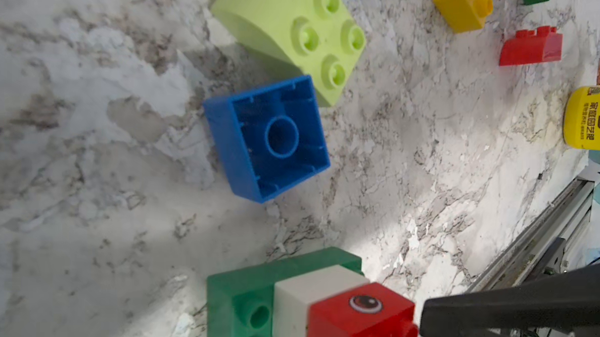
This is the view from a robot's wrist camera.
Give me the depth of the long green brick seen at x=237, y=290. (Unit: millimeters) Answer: about 117 mm
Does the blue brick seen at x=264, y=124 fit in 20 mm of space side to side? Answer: no
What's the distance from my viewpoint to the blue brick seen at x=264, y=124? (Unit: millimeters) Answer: about 109 mm
